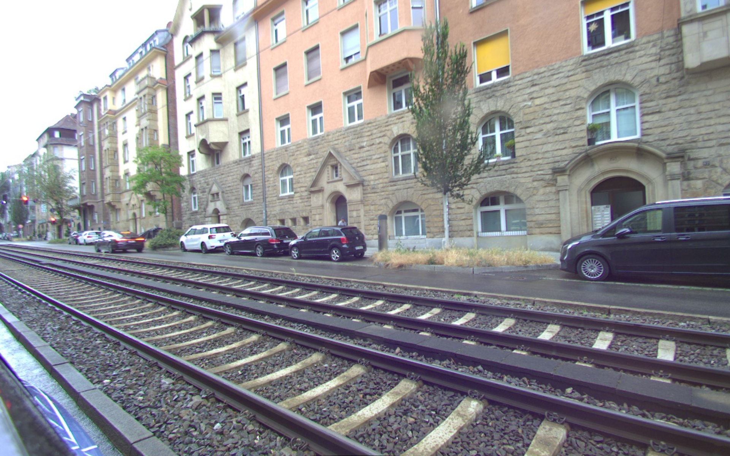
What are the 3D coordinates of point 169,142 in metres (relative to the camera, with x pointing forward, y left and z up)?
(37.49, 18.81, 8.07)

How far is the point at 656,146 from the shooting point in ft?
39.2

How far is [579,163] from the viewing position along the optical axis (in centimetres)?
1364

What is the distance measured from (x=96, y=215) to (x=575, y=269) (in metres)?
58.6

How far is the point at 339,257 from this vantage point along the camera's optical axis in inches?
609

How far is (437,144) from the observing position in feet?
43.1

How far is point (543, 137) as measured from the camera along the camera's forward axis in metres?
14.5

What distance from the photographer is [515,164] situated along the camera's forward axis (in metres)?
15.2

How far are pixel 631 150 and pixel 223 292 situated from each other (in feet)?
44.2

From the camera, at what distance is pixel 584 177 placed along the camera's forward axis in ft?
44.5

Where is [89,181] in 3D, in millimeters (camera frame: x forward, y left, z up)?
(50678, 36106, 5832)

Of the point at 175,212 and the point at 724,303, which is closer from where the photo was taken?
the point at 724,303

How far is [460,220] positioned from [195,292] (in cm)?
1165

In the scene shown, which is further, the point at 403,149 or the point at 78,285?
the point at 403,149

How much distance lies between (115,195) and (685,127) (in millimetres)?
51179

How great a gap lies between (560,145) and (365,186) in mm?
9475

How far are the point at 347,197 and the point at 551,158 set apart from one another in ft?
34.0

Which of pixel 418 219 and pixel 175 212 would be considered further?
pixel 175 212

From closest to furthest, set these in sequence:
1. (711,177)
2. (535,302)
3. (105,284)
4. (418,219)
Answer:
(105,284)
(711,177)
(535,302)
(418,219)

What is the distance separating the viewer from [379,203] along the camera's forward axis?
19.7 meters

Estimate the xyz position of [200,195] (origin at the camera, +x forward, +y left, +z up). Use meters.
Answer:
(32.22, 13.50, 2.55)

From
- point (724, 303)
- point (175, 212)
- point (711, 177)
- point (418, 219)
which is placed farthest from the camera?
point (175, 212)

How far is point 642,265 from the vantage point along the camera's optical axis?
8.75 meters
